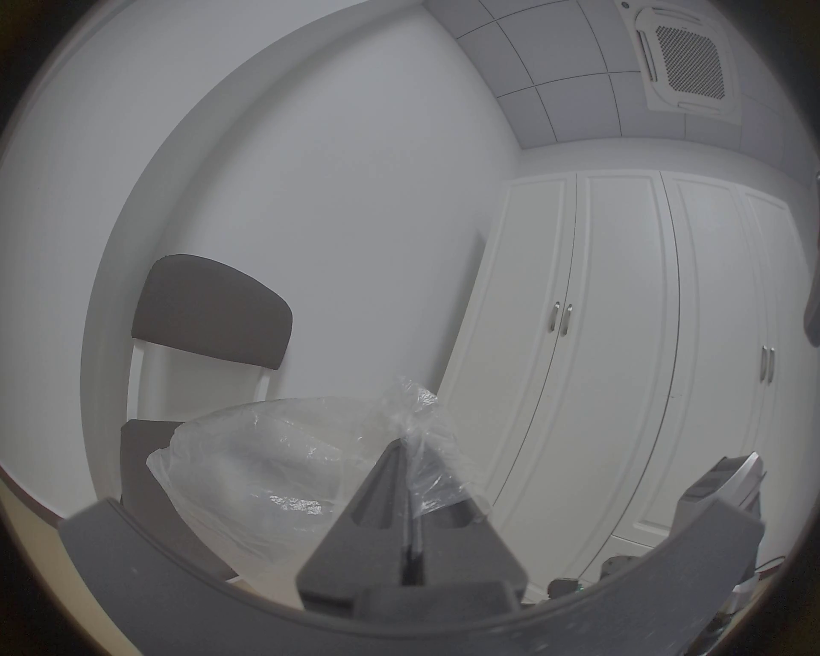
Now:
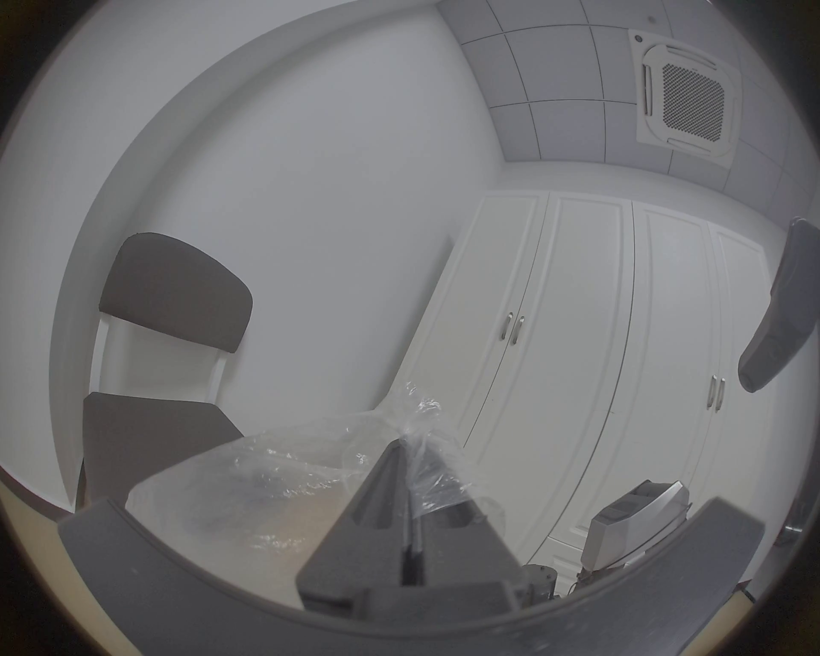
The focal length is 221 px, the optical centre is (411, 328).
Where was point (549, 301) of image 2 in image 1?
[595, 285]
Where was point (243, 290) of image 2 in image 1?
[282, 305]
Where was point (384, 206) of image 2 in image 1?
[412, 208]
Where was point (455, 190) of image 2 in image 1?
[478, 184]
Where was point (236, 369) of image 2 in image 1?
[281, 385]
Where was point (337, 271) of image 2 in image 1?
[373, 278]
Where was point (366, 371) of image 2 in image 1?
[410, 378]
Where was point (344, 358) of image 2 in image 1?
[388, 366]
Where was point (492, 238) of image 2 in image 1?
[525, 227]
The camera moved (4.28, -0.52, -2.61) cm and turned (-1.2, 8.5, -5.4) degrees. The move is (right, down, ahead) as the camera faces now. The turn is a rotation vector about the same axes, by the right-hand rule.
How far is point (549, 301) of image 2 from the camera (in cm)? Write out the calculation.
Same point in image 1: (595, 285)
Lens distortion: too large to triangulate
Depth by eye ≈ 72.4 cm
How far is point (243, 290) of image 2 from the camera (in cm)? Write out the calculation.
Same point in image 1: (282, 305)
Lens distortion: too large to triangulate
Depth by eye ≈ 51.1 cm
